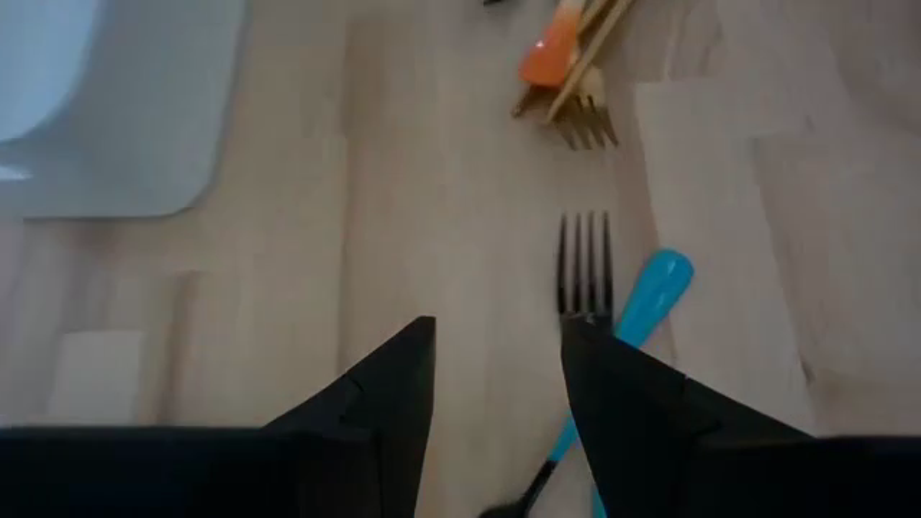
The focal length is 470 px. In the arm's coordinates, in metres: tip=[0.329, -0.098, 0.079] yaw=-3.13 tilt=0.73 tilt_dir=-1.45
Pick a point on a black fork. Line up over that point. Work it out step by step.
Black fork: at (586, 302)
Going straight down, the gripper lands at: (510, 387)
Offset right in the image ≈ 0.032 m
Offset up in the image ≈ 0.033 m
Image right, in the arm's axes = (cos(yaw), sin(yaw)) = (cos(-3.13), sin(-3.13)) = (-1.000, -0.012)
Image up, in the arm's axes = (-sin(yaw), cos(yaw)) = (0.012, -1.000)
Move = offset right * image right + offset up * image up = 0.032 * (-1.000, -0.012) + 0.033 * (0.012, -1.000) = (-0.032, -0.033) m
New position = tip + move = (0.329, -0.098) + (-0.032, -0.033) = (0.297, -0.131) m
Length of the move = sqrt((-0.032)^2 + (-0.033)^2) = 0.046 m
Lined up before moving (within 0.02 m)? 0.046 >= 0.02, so no
